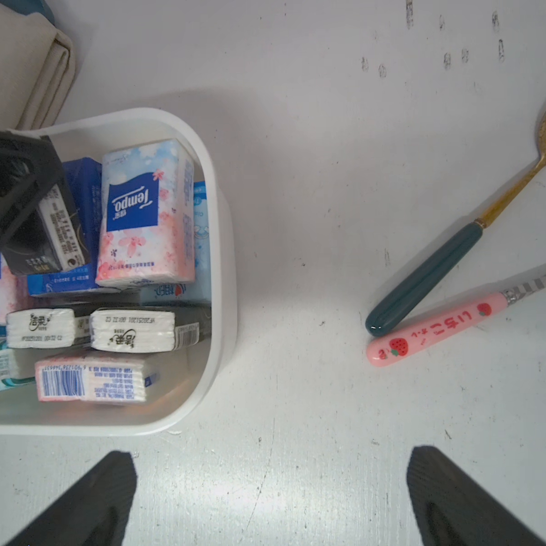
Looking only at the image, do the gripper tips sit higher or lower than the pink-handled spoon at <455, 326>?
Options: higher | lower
lower
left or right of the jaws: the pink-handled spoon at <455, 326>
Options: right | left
right
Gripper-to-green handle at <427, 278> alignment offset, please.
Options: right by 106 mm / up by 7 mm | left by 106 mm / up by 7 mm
right by 106 mm / up by 7 mm
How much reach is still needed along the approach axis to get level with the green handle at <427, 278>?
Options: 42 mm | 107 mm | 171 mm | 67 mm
107 mm
